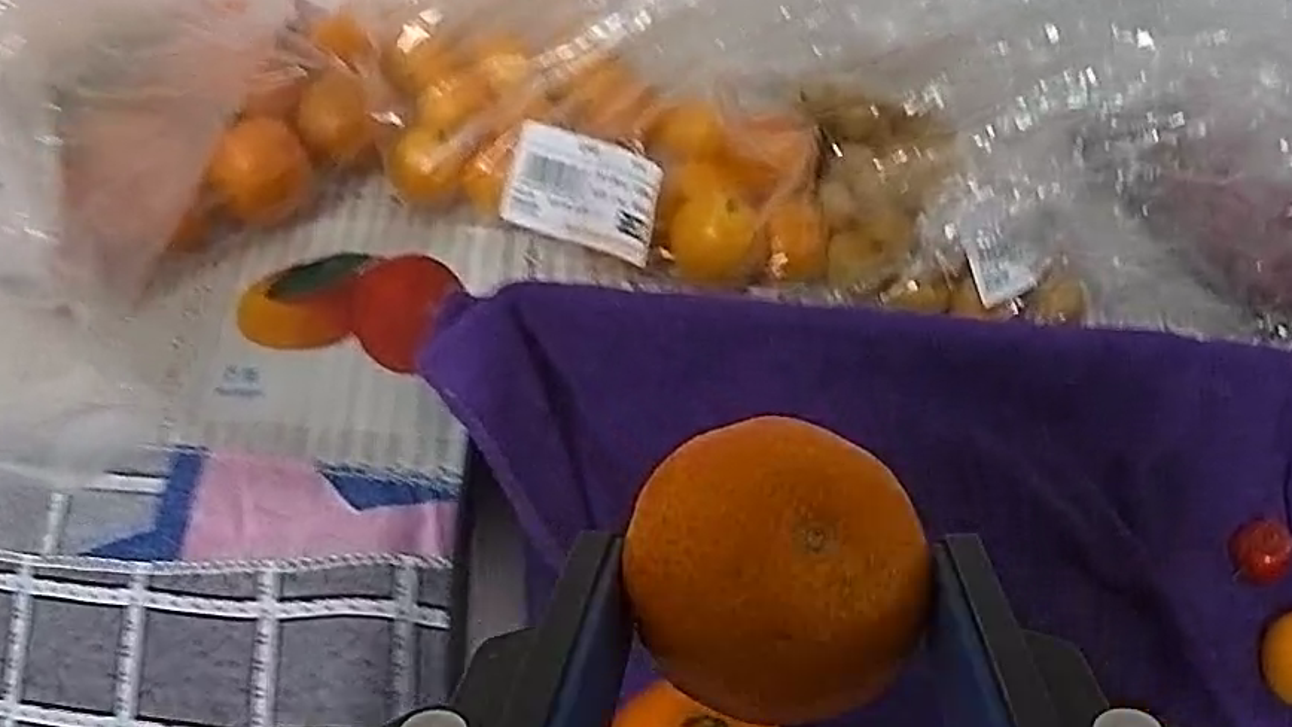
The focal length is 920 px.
Which side of the frame, left or right, holds the purple towel at (1109, 458)? -> right
Suppose the image is cut in two down the middle and only the left piece is saved. Is the part of the purple towel at (1109, 458) in the saved piece? -> no
